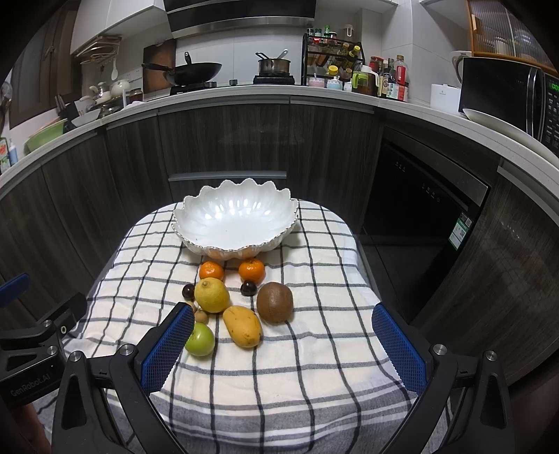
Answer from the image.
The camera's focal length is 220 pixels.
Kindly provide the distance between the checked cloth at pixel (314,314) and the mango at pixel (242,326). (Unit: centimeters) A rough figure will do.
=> ~12 centimeters
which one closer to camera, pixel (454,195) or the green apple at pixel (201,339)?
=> The nearer one is the green apple at pixel (201,339).
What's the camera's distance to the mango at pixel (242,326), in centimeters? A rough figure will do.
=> Somewhere near 28 centimeters.
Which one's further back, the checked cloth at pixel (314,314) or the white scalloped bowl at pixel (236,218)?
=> The white scalloped bowl sits farther back.
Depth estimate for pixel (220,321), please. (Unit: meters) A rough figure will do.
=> Looks like 0.32 meters.
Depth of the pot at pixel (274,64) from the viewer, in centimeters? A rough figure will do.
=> Roughly 80 centimeters.
